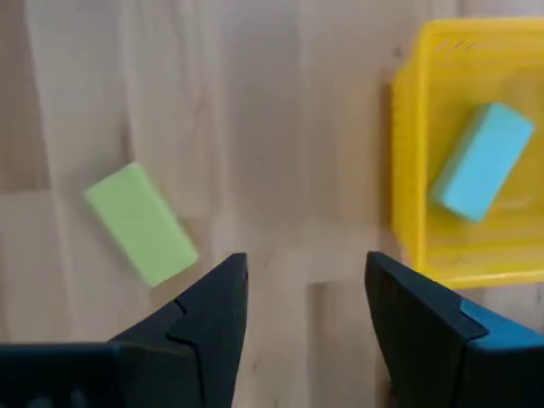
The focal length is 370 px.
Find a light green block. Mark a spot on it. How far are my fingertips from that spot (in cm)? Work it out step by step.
Where the fingertips would meet: at (312, 268), depth ≈ 10.9 cm
Light green block: at (125, 198), depth ≈ 18.6 cm
Ahead = object depth − fingertip depth = 18.6 − 10.9 = 7.7 cm
Right of the fingertips ≈ -8.7 cm
Down from the fingertips ≈ -2.2 cm
Straight-line distance = √(ahead² + right² + down²) = √(7.7² + (-8.7)² + (-2.2)²) = 11.8 cm
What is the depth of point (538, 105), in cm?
21.4
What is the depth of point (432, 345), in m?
0.068
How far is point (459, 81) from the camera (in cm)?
20.6
